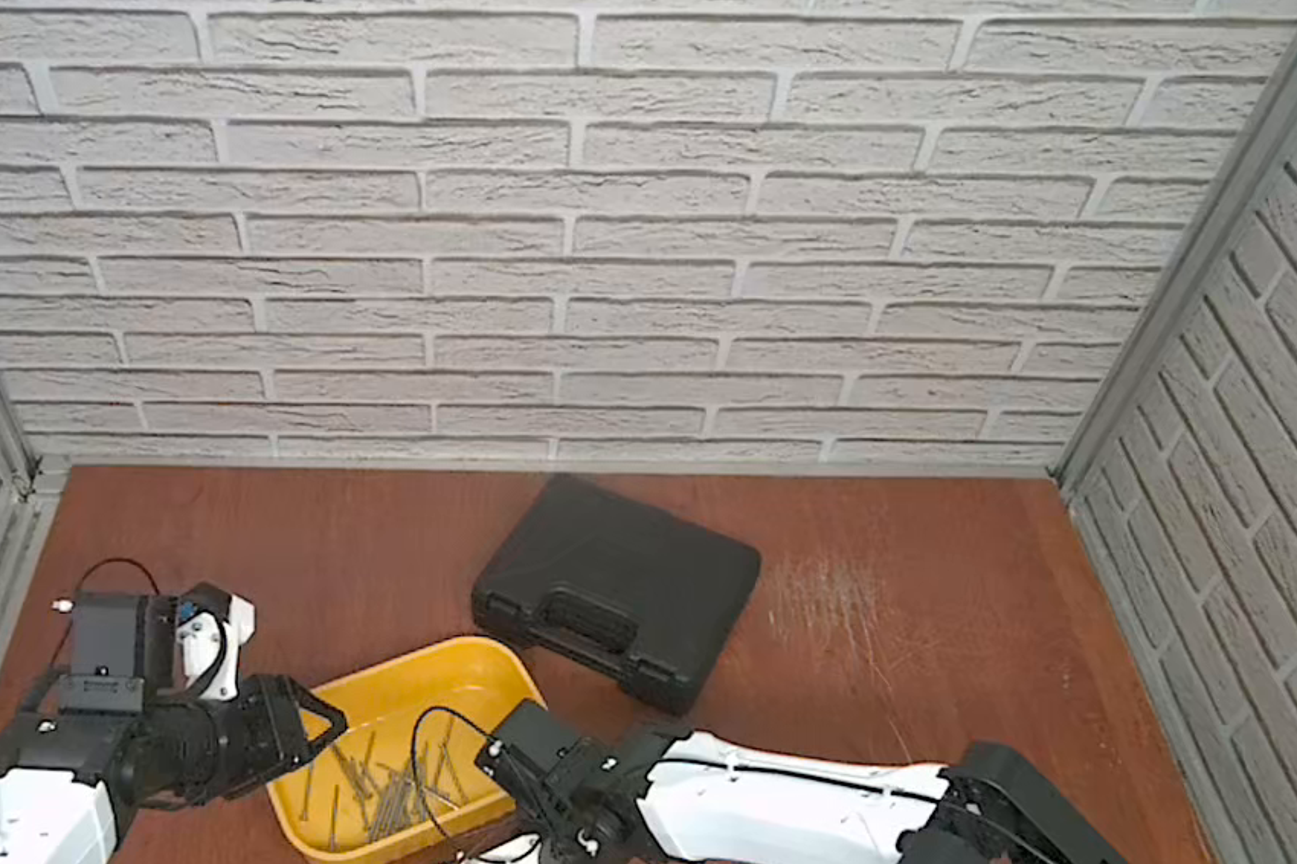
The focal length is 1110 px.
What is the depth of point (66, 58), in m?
0.917
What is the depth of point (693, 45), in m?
0.907
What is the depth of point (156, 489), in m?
1.226
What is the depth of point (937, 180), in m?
1.002
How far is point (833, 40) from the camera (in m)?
0.904
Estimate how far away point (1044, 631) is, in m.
1.104
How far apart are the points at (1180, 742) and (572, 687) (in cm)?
59.8
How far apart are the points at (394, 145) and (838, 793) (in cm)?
69.4
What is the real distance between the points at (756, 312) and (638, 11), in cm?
33.1
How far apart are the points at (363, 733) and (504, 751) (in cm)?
29.0
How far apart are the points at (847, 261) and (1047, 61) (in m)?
0.229
